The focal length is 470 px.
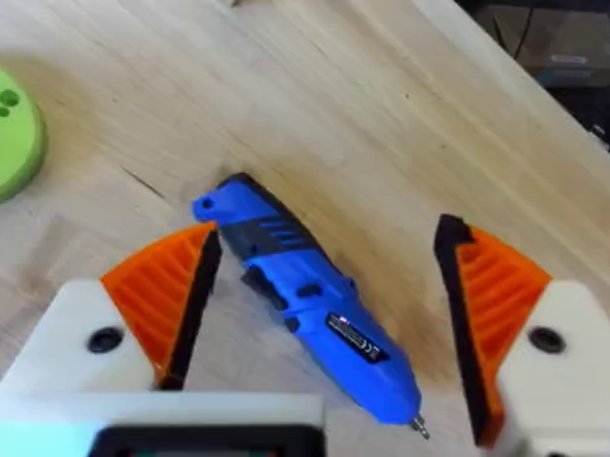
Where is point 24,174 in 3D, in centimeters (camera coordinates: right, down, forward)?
(-16.5, -3.2, 27.8)

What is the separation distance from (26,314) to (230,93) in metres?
0.20

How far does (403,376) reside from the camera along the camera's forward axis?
1.003 feet

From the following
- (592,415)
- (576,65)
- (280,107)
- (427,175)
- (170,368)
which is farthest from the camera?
(576,65)

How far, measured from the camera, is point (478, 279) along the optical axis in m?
0.14

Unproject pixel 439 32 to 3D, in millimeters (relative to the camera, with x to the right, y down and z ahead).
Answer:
(131, -191, 447)

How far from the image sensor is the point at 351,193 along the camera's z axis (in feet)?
1.22

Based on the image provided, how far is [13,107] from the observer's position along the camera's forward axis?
280 millimetres

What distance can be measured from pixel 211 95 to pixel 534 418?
30.7cm

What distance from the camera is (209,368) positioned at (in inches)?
12.08

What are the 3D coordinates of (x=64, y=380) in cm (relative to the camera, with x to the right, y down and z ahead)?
(-5.4, 3.4, 10.7)

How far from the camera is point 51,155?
29.7cm

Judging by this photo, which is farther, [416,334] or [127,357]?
[416,334]

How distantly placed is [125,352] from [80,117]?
0.24 metres

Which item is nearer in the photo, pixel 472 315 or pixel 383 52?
pixel 472 315

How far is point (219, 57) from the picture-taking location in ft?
1.16

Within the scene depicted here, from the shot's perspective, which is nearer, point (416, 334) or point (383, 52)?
point (416, 334)

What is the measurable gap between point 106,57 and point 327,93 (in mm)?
167

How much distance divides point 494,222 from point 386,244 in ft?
0.39

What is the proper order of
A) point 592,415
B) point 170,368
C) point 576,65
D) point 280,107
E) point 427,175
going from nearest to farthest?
1. point 592,415
2. point 170,368
3. point 280,107
4. point 427,175
5. point 576,65

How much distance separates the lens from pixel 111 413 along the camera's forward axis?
0.317 feet

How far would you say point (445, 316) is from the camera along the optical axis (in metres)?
0.38

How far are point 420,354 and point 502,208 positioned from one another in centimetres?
16.4
